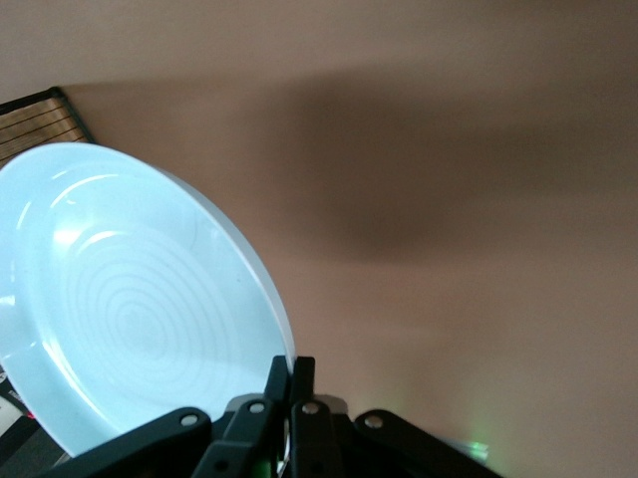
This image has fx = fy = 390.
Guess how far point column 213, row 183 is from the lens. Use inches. The depth is 17 inches.
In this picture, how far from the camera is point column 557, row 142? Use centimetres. Roughly 28 centimetres.
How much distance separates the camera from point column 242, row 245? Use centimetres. Its depth is about 14 centimetres.
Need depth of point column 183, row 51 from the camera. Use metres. Approximately 0.35 metres.
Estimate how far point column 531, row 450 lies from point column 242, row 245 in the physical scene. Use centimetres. About 57 centimetres, straight-line.
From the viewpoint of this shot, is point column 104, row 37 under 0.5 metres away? Yep
